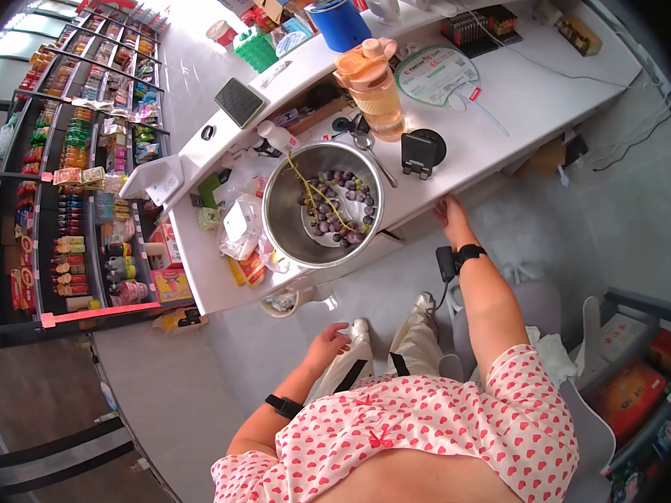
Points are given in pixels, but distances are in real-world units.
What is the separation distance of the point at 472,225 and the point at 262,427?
1226 millimetres

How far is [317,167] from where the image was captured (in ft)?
1.92

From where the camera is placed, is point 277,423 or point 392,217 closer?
point 277,423

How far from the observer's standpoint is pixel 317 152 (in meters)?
0.56

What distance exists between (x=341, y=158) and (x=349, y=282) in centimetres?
84.3

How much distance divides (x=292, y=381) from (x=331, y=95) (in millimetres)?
631

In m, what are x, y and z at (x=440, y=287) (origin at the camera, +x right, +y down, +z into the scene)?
(0.513, 0.169, 1.171)

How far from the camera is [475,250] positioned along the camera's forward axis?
44.7 cm

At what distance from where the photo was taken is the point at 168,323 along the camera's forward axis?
1.33 meters

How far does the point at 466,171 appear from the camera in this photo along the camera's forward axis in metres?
0.49

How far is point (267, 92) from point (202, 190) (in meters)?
0.37

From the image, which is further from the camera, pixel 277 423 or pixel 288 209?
pixel 288 209

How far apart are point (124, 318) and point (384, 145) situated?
170.1 cm

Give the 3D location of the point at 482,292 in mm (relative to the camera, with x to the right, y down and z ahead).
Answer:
(248, 66, 378)

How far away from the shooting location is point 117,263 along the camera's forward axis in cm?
111.1

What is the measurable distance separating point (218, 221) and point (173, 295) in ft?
3.65

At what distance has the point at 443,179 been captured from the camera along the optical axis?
1.628 ft

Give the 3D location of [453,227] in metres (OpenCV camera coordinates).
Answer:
(0.257, -0.055, 0.517)

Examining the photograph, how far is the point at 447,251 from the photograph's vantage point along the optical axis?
18.77 inches

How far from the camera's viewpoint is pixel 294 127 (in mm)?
548
